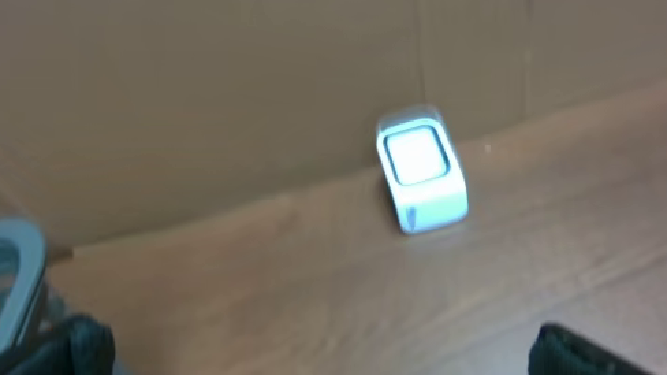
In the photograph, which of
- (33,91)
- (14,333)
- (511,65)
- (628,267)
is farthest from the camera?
(511,65)

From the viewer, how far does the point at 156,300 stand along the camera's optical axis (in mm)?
608

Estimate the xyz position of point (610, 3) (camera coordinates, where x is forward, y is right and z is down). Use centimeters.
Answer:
(58.6, 36.0, -24.0)

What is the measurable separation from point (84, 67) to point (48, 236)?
0.345 meters

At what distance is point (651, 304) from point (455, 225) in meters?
0.216

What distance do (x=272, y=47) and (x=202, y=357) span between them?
15.39 inches

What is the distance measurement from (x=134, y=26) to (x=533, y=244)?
0.539 meters

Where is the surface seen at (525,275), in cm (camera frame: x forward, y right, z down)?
(50.8, 21.6, 10.0)

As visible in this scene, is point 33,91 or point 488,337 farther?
point 33,91

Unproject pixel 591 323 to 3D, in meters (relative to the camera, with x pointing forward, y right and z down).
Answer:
(0.457, 0.261, 0.138)

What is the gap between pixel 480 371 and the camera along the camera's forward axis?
1.470 feet

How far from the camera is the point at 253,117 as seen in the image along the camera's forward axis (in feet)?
2.042

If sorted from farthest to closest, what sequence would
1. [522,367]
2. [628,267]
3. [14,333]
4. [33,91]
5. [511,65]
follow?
1. [511,65]
2. [33,91]
3. [628,267]
4. [522,367]
5. [14,333]

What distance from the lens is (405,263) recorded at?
1.824 ft

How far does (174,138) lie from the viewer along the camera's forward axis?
2.070 feet

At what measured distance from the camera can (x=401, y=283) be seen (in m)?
0.538

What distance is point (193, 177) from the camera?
68.3 cm

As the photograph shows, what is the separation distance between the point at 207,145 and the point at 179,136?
0.041 metres

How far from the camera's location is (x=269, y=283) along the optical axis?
0.582 m

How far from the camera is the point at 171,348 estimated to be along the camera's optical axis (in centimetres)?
54.8

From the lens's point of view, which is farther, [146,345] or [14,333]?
[146,345]

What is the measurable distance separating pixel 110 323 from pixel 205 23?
1.376ft

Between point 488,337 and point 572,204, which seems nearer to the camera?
point 488,337
